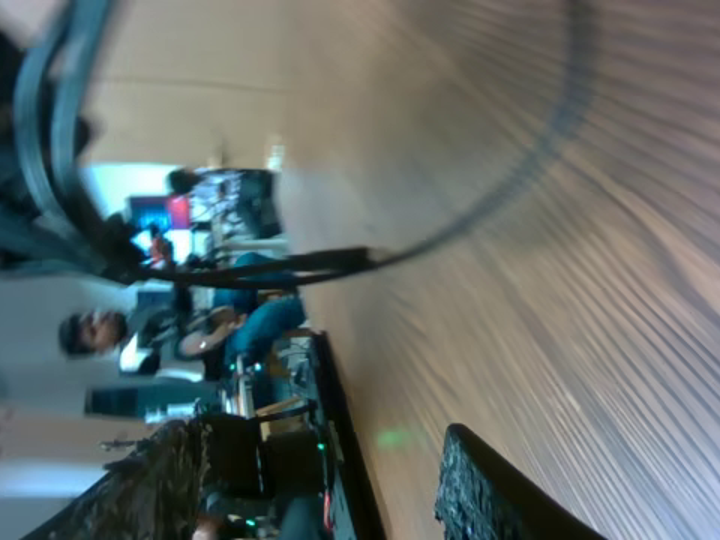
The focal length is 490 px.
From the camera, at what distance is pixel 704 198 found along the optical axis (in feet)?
0.511

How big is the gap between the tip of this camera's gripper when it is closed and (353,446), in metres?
0.416

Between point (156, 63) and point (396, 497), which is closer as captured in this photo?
point (396, 497)

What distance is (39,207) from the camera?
12.6 centimetres

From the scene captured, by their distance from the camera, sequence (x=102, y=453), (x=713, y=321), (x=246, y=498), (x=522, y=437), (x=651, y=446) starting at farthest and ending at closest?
1. (x=246, y=498)
2. (x=102, y=453)
3. (x=522, y=437)
4. (x=651, y=446)
5. (x=713, y=321)

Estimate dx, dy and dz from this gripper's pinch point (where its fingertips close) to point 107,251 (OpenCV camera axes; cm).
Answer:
(-6.2, -4.0, 3.4)

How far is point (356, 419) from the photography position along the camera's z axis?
493 mm

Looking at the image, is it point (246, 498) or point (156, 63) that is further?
point (156, 63)

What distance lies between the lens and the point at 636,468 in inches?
7.18

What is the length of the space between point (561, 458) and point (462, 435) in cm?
15.8

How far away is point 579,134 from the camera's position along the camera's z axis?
0.662 ft

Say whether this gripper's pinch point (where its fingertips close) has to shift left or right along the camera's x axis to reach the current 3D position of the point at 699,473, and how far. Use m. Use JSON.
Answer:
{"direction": "right", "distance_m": 0.114}

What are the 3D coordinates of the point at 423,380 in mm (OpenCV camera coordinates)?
(44, 77, 343)

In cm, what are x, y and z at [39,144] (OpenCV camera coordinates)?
(-8.4, -3.3, 12.2)

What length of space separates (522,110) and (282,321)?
198.8cm

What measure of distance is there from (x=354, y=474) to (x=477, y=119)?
345 mm

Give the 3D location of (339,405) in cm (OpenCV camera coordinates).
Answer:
(-2.2, 14.5, 51.9)

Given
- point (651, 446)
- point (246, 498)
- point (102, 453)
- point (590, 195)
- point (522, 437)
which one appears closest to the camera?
point (651, 446)

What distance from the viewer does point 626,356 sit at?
18.5cm

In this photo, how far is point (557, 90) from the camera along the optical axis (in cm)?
21.3

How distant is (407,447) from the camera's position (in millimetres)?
377

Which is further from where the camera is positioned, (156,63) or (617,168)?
(156,63)

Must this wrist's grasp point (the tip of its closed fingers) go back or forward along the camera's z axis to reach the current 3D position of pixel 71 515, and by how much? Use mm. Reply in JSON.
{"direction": "back", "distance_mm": 39}

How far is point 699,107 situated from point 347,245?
0.362 m

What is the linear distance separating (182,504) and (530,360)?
19.2 cm

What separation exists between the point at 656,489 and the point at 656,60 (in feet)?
0.482

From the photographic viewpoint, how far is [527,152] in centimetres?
23.2
